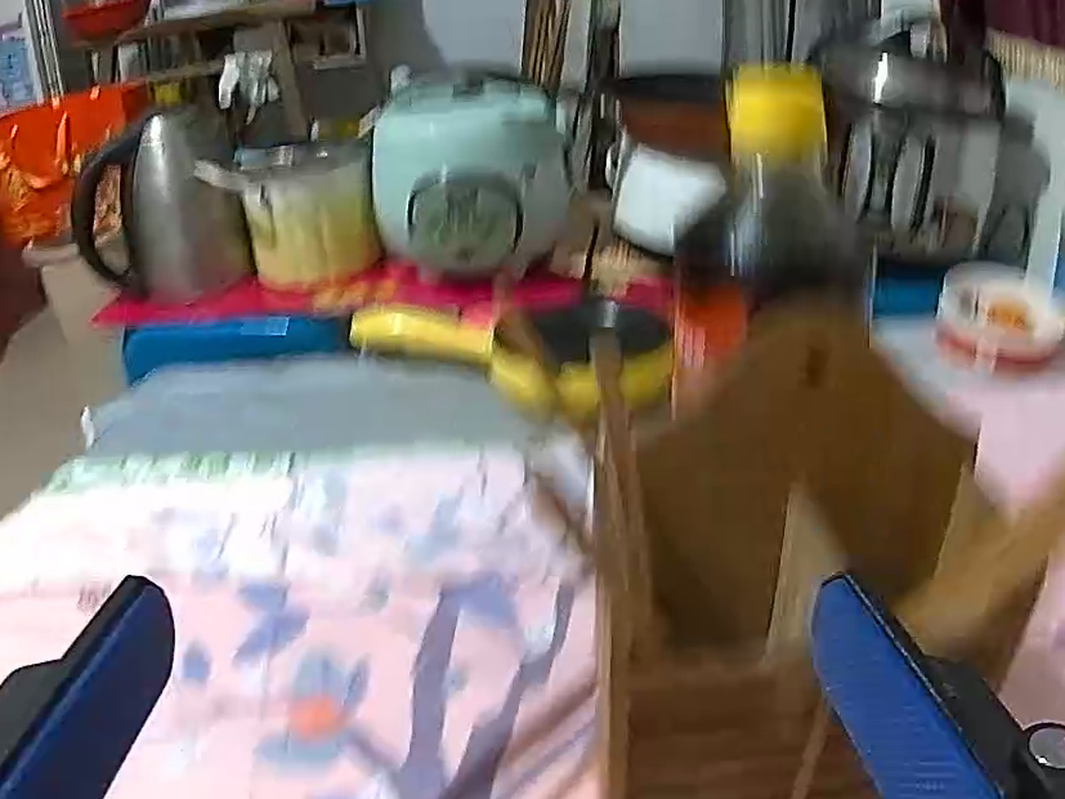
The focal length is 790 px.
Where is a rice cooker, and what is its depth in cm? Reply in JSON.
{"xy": [466, 154], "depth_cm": 77.0}
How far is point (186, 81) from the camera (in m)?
1.831
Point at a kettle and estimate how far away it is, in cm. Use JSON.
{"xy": [187, 241], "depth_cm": 85.8}
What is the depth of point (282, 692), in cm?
35.0
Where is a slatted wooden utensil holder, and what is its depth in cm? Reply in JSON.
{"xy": [724, 746], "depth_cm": 22.7}
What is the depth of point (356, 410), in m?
0.644
